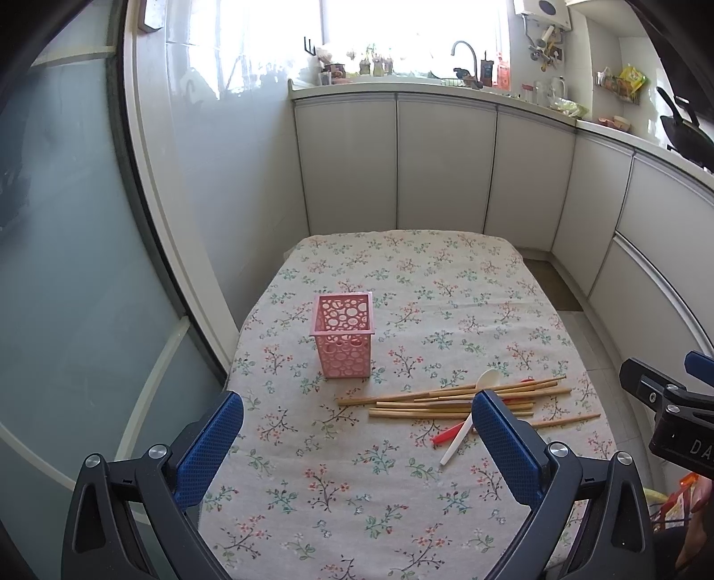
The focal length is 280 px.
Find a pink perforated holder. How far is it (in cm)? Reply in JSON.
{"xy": [343, 319], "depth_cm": 40.6}
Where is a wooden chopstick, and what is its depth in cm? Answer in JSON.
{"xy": [526, 383], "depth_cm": 35.0}
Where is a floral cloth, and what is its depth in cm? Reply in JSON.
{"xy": [321, 490], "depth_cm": 27.5}
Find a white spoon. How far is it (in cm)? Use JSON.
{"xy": [489, 379], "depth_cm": 36.6}
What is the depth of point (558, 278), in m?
1.098
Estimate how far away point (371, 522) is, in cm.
24.4
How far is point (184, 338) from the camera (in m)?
0.309
